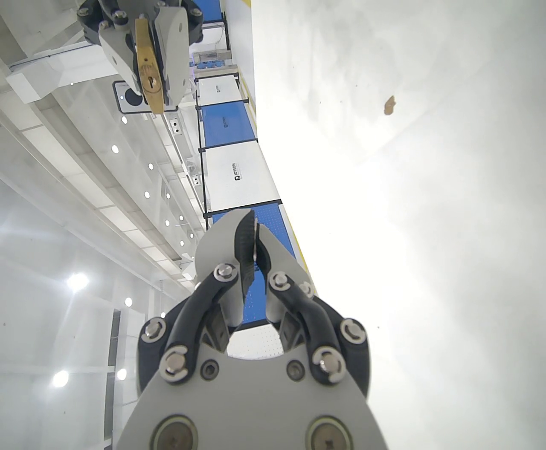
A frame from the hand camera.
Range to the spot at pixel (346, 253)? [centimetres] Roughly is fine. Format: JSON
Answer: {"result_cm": 27}
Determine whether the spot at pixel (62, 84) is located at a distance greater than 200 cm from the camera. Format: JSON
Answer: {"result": true}
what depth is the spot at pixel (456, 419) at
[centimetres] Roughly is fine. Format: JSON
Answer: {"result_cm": 13}
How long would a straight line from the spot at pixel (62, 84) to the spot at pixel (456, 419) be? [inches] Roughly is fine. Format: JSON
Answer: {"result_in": 211}
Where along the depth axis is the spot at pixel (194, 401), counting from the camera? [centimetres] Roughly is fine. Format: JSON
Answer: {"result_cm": 5}
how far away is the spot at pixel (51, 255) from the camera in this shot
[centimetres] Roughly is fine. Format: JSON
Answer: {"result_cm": 313}
